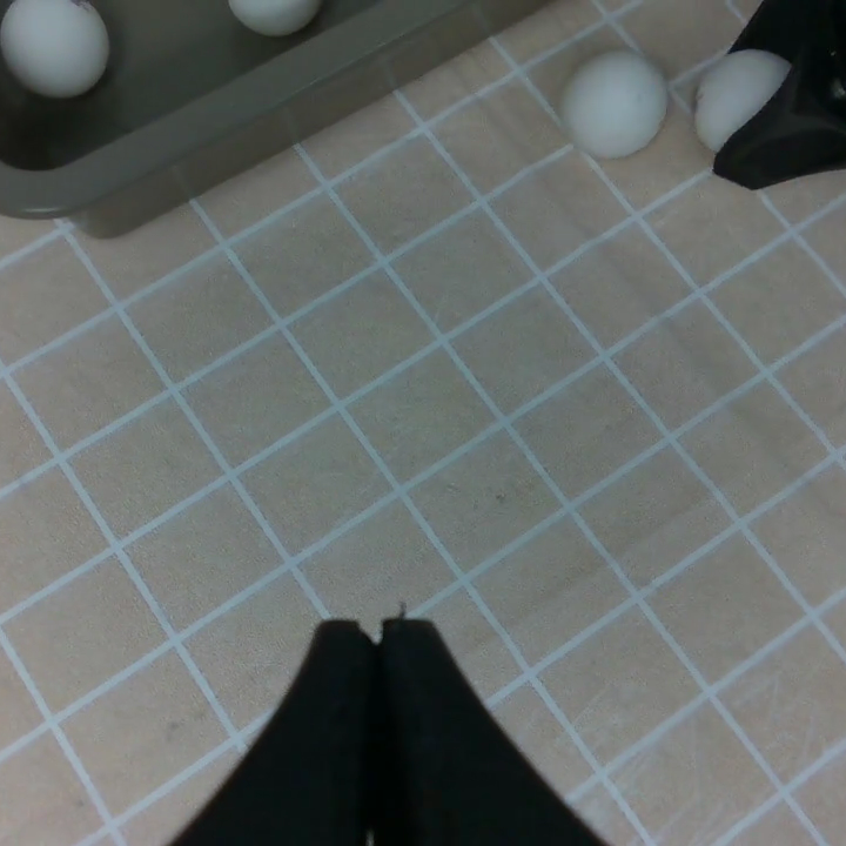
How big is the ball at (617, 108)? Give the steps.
Physical size ≈ 3.8 cm
Edge pixels: (593, 59), (638, 150)
Size in the image = sqrt((638 - 593)^2 + (150 - 59)^2) = 102 px
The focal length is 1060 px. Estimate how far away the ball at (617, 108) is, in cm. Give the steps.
Distance from the camera = focal length * physical size / size in the image = 1060 * 3.8 / 102 = 39.5 cm
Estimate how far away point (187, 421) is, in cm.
38.9
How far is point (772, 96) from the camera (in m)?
0.365
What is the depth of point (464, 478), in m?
0.387
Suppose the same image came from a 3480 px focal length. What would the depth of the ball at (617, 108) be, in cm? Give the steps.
Distance from the camera = focal length * physical size / size in the image = 3480 * 3.8 / 102 = 129.6 cm
